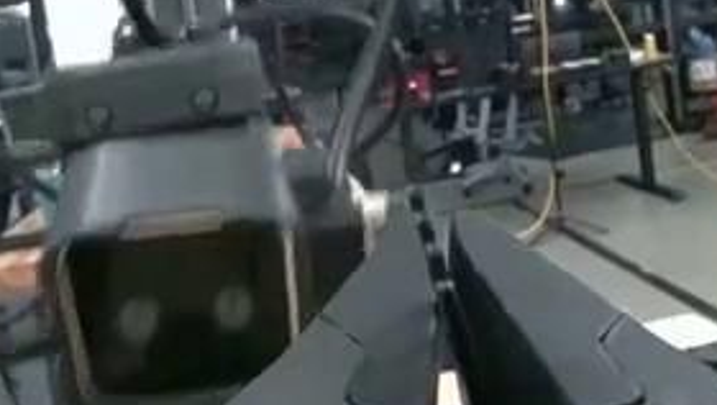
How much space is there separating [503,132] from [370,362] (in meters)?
4.890

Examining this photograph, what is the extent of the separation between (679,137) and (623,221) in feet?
4.573

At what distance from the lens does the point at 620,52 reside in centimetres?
438.0

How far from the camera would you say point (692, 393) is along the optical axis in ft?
0.210

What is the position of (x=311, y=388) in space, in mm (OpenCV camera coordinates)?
(-3, 14, 65)

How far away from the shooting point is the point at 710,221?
3799 mm

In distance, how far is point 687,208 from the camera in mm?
4091

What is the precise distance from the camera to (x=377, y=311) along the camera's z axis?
3.05 inches

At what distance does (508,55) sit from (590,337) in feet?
13.579

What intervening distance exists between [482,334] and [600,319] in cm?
1.6

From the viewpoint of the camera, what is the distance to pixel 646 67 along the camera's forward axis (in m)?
4.449

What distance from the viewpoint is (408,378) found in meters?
0.067

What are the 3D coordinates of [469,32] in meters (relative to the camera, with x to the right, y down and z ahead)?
(0.549, -0.838, 4.019)

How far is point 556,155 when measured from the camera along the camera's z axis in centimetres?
480.2

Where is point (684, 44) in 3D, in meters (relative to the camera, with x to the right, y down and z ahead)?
(2.010, -0.969, 4.994)

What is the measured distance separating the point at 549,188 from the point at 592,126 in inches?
21.72

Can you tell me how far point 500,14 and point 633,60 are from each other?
32.38 inches

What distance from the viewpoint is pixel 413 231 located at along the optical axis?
3.85 inches
